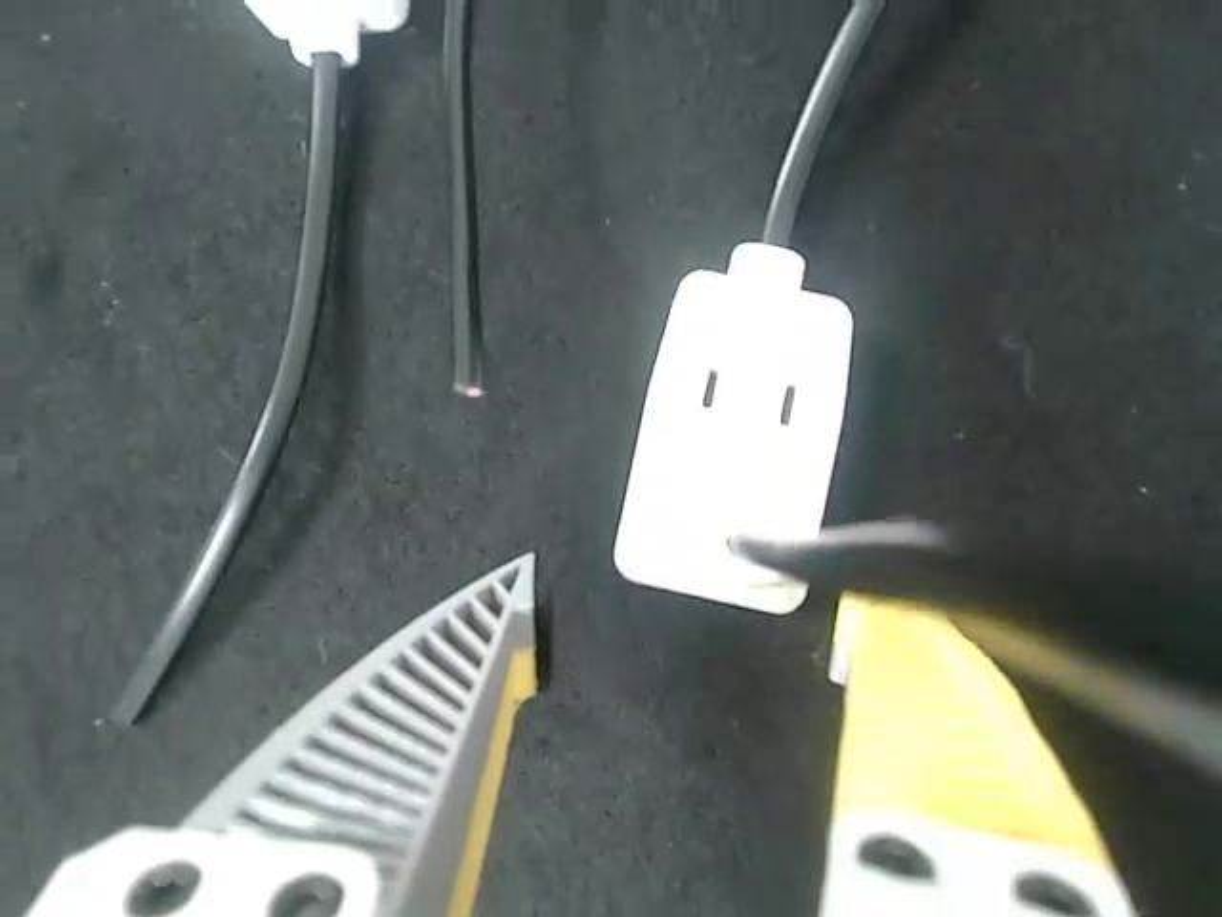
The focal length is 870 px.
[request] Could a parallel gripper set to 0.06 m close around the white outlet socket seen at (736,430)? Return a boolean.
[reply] true
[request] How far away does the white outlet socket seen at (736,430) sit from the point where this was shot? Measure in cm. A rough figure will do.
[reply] Depth: 13 cm.
